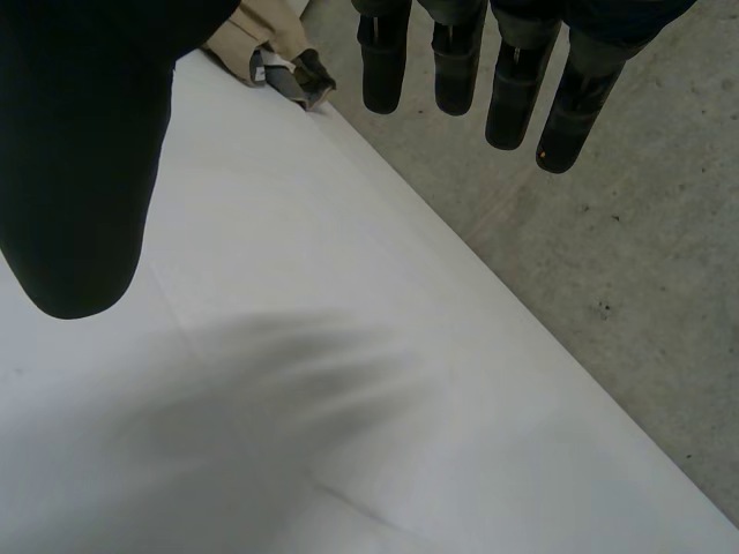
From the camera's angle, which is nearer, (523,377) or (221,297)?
(221,297)

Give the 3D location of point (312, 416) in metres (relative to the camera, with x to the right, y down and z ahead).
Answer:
(-0.026, 0.069, 0.220)

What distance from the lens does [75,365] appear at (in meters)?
0.16

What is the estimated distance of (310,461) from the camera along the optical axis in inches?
7.82

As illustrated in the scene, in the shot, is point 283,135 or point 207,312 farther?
point 283,135

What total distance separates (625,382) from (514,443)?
0.34 metres

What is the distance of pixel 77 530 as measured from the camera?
0.421 feet

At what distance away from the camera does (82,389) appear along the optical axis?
0.519 feet

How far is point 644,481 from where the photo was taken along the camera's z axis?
434 mm

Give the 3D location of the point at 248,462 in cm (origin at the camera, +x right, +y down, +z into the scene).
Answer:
(-4.6, 7.5, 17.9)

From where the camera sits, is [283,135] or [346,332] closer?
[346,332]

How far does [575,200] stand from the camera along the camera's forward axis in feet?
2.03

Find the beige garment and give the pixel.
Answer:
(260, 28)

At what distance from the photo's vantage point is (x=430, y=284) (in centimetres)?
45.3

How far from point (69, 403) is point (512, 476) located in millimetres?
254

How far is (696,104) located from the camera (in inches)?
21.31

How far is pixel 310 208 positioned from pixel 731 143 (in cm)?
49.7

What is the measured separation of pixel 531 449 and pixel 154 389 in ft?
0.90
